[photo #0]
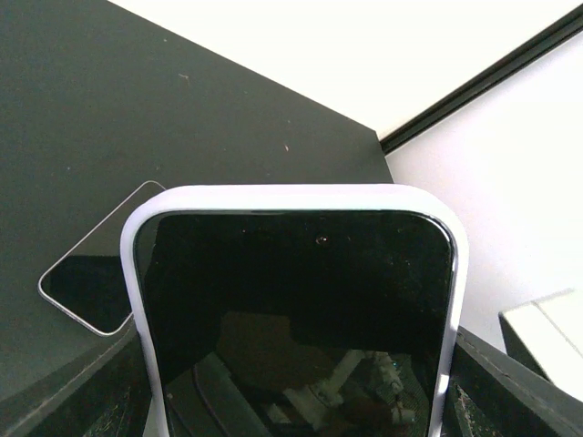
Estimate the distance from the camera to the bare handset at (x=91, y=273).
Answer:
29.1 cm
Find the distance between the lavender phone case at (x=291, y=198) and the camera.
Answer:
7.4 cm
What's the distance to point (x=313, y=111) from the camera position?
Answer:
66.0 cm
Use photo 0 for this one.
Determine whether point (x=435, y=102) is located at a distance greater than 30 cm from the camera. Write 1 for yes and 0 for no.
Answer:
1
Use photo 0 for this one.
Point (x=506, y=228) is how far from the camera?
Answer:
65.6 cm
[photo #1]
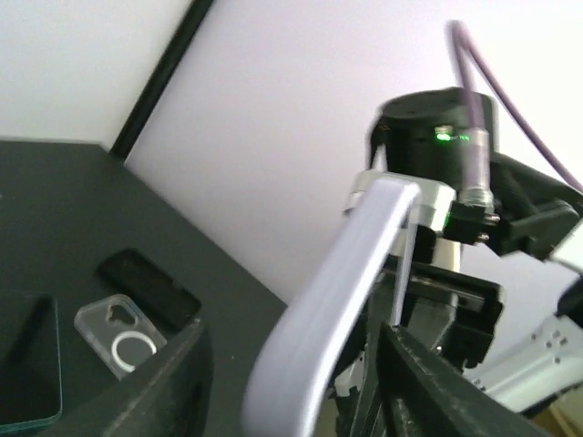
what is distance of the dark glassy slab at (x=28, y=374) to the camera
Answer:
33.2 cm
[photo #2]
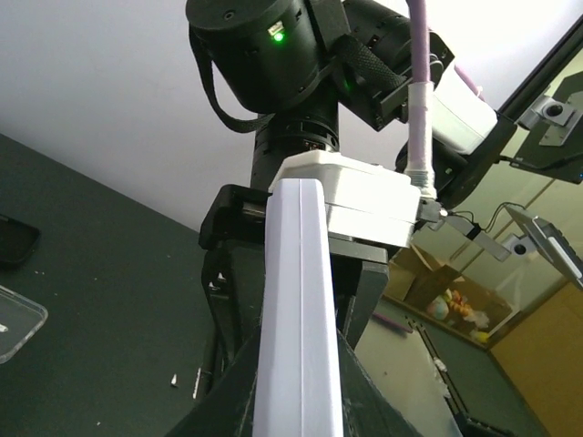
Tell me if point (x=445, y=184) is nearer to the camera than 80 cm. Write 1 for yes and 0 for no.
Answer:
1
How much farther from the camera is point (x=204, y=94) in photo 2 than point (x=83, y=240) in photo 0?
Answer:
36.3 cm
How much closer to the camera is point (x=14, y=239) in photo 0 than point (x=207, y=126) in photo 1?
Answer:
52.3 cm
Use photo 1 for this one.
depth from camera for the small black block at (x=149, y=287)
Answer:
52.6 cm
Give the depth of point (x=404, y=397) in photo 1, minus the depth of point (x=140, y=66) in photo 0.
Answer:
-35.4 cm
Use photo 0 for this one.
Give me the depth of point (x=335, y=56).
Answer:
59.4 cm
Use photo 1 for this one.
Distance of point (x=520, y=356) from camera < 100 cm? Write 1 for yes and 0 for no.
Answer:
1
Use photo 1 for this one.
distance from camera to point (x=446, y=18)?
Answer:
63.7 cm
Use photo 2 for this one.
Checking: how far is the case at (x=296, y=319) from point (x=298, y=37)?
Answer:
15.3 cm
